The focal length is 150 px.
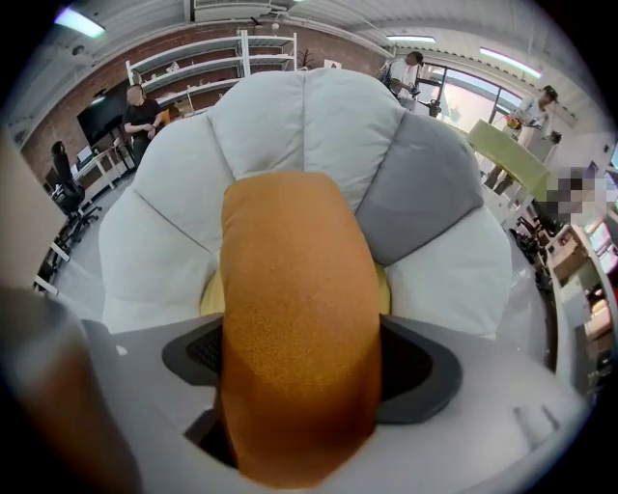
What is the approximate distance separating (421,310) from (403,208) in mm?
191

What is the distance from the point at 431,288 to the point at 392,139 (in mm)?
297

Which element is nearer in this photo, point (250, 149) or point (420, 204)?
point (420, 204)

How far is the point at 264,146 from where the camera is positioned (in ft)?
0.86

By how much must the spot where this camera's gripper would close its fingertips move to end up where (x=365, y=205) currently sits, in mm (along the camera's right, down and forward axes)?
(137, -136, 197)

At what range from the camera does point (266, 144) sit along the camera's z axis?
0.26 meters

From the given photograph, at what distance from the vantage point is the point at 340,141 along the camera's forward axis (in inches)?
9.88

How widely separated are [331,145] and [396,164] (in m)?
0.13

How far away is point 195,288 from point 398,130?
0.52m

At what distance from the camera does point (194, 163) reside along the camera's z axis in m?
0.24

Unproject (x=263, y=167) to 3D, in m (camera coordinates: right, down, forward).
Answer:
(-0.092, -0.162, 0.284)

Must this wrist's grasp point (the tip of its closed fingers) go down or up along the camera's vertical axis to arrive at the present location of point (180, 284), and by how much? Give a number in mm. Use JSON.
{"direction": "down", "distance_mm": 25}

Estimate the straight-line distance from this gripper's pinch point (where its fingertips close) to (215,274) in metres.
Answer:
0.26

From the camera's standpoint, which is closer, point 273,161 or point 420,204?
point 420,204

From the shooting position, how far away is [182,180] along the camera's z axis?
0.782 ft

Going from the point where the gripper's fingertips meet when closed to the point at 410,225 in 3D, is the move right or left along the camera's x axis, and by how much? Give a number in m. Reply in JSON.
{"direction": "right", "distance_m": 0.216}

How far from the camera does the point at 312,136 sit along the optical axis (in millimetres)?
261

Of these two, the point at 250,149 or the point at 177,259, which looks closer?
the point at 177,259

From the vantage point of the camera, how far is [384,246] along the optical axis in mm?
299

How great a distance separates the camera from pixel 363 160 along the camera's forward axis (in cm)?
25.9

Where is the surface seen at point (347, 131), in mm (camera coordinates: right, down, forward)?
(80, -219, 240)

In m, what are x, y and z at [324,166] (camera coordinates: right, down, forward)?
(0.038, -0.161, 0.282)

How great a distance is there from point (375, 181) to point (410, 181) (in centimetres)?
7.2

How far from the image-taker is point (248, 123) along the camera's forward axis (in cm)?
24.1

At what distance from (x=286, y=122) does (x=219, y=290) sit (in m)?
0.37
